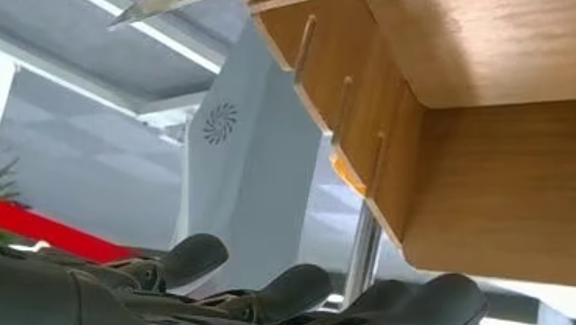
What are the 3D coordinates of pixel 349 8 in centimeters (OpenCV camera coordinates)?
(2.1, -5.2, 22.4)

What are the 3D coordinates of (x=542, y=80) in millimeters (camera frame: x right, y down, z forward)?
(85, -28, 223)

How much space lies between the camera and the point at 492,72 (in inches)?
9.03

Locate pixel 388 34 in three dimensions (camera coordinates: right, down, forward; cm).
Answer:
(3.6, -4.6, 23.8)

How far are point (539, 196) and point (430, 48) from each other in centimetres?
6.2

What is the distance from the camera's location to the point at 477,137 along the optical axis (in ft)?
0.787

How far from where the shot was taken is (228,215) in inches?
50.37

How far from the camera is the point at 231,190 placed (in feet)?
4.274

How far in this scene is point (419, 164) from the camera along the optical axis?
0.251m

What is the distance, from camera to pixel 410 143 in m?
0.250

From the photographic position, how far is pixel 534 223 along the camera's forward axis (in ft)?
0.707

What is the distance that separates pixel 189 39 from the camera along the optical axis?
87.21 inches

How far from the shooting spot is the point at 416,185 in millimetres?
249
